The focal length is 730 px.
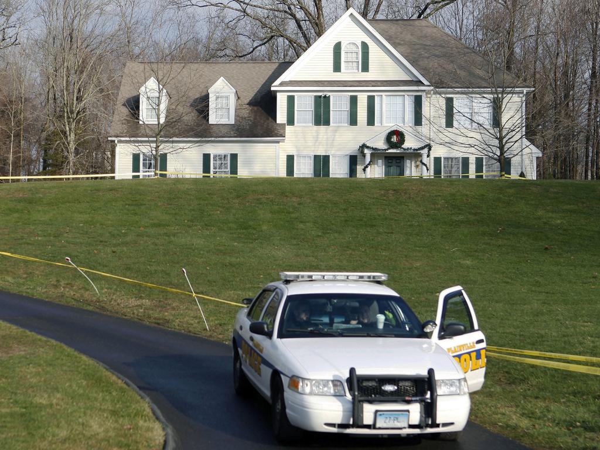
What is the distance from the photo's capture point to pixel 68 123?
5203 cm

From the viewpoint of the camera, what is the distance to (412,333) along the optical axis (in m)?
7.93

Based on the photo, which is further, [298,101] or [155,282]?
[298,101]

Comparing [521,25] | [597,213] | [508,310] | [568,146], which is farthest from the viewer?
[568,146]

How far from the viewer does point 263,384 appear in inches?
309

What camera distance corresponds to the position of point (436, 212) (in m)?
27.9

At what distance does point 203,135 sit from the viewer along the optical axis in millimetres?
40312

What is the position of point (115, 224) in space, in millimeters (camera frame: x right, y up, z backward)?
(-6736, 11, -26422)

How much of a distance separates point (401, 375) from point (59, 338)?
7883 millimetres

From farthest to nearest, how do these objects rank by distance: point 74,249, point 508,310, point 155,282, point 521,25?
point 521,25, point 74,249, point 155,282, point 508,310

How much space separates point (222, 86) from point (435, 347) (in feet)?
116

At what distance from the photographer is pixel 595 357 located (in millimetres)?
11336

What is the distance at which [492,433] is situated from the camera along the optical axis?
25.3 ft

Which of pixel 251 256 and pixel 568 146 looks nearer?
pixel 251 256

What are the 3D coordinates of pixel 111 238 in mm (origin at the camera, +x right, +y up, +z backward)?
(-6312, -461, -24297)

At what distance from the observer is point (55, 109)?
188 feet

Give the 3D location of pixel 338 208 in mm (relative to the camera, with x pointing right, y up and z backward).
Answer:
(1512, 658, -28562)

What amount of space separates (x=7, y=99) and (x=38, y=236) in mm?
41167

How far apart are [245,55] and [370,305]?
5242 centimetres

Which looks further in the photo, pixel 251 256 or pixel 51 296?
pixel 251 256

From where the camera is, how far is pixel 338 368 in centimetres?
673

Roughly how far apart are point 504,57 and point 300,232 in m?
17.3

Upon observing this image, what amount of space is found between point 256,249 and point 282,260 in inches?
67.3
